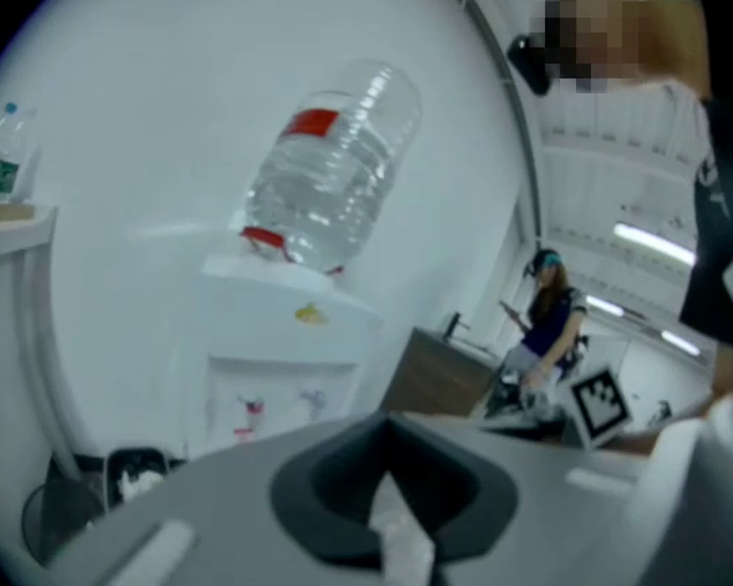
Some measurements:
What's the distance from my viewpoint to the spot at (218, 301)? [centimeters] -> 20.6
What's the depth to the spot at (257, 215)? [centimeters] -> 31.1
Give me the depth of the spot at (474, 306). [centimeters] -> 148.0
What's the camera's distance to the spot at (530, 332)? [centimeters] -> 92.9
